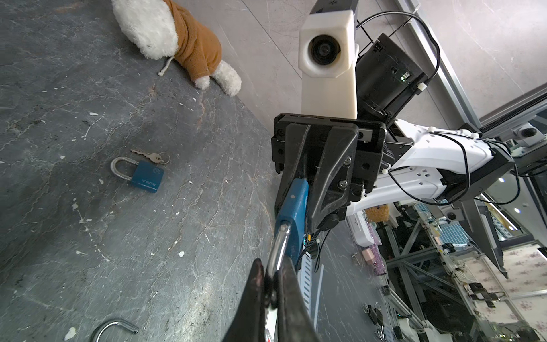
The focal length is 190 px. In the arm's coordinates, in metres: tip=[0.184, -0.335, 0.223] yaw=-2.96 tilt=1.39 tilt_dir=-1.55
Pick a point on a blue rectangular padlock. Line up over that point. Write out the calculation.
Blue rectangular padlock: at (293, 204)
Going straight down, the gripper lands at: (134, 341)
Gap right in the image ≈ 0.000 m
Gap up in the image ≈ 0.028 m
Image right, in the arm's axes = (cos(yaw), sin(yaw)) = (cos(-2.96), sin(-2.96)) = (-0.984, -0.181)
Image up, in the arm's axes = (-sin(yaw), cos(yaw)) = (0.181, -0.984)
Move = gap right × image right + gap up × image up = 0.000 × (-0.984, -0.181) + 0.028 × (0.181, -0.984) = (0.005, -0.028) m
New position = tip + move = (0.184, -0.335) + (0.005, -0.028) = (0.189, -0.363) m
Distance to move = √(0.005² + (-0.028)²) = 0.028 m
Lined up already (within 0.02 m)? 0.028 ≥ 0.02, so no
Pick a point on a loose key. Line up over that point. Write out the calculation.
Loose key: at (149, 156)
Going straight down, the gripper lands at: (134, 341)
Gap right in the image ≈ -0.083 m (measured parallel to the ground, though from here the point appears right of the landing spot)
Gap up in the image ≈ 0.199 m
Image right, in the arm's axes = (cos(yaw), sin(yaw)) = (cos(-2.96), sin(-2.96)) = (-0.984, -0.181)
Image up, in the arm's axes = (-sin(yaw), cos(yaw)) = (0.181, -0.984)
Move = gap right × image right + gap up × image up = -0.083 × (-0.984, -0.181) + 0.199 × (0.181, -0.984) = (0.118, -0.181) m
New position = tip + move = (0.184, -0.335) + (0.118, -0.181) = (0.302, -0.516) m
Distance to move = √(0.118² + (-0.181)²) = 0.216 m
Lined up already (within 0.02 m)? 0.216 ≥ 0.02, so no
